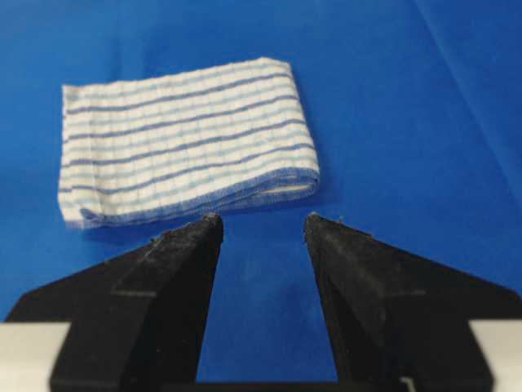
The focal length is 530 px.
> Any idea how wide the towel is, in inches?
7.2 inches
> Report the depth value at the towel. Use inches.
15.6 inches
